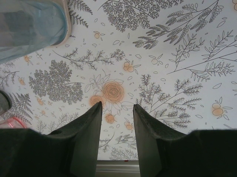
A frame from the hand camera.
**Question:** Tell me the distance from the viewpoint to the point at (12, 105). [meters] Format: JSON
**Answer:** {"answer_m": 0.357}

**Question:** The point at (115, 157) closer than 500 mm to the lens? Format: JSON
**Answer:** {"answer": true}

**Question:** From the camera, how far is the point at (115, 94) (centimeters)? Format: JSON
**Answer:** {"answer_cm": 24.7}

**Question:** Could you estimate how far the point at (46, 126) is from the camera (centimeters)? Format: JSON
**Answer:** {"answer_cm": 34.2}

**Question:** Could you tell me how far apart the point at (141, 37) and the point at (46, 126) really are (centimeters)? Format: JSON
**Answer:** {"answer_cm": 29.5}

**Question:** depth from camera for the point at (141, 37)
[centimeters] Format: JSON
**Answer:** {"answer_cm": 19.9}

